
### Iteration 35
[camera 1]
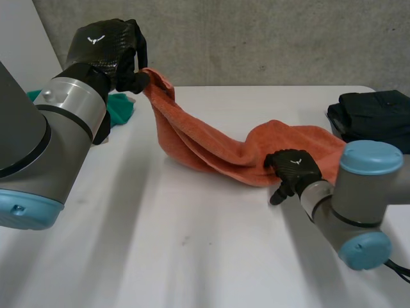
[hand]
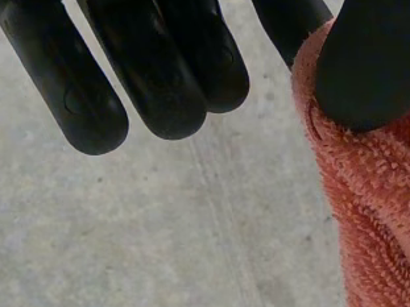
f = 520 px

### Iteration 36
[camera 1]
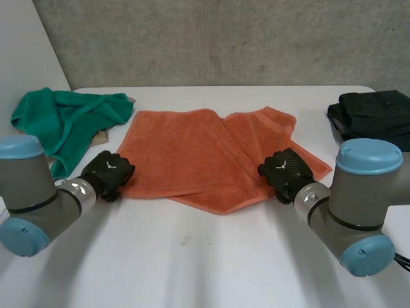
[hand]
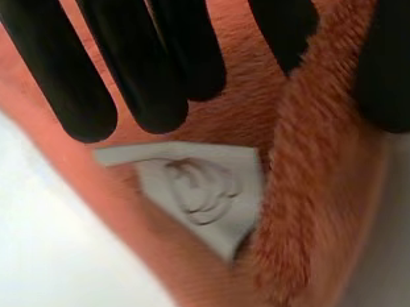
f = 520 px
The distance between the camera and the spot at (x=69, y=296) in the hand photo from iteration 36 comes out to 7.3 inches.
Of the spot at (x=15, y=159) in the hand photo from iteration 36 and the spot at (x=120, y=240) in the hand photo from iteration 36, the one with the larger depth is the spot at (x=15, y=159) in the hand photo from iteration 36.
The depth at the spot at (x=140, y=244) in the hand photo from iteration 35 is 25.8 inches.
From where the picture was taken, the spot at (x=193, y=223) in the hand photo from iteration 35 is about 26.4 inches away.
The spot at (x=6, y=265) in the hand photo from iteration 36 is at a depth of 8.5 inches.
